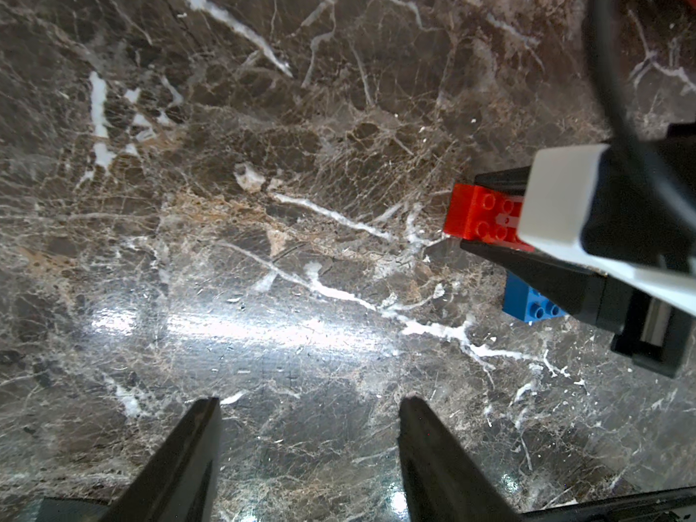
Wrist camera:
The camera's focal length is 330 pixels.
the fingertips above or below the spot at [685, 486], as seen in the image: above
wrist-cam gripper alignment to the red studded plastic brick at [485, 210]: right: 110 millimetres / up: 3 millimetres
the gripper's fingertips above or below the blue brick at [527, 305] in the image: below
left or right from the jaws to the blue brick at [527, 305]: right
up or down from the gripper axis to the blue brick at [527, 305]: down
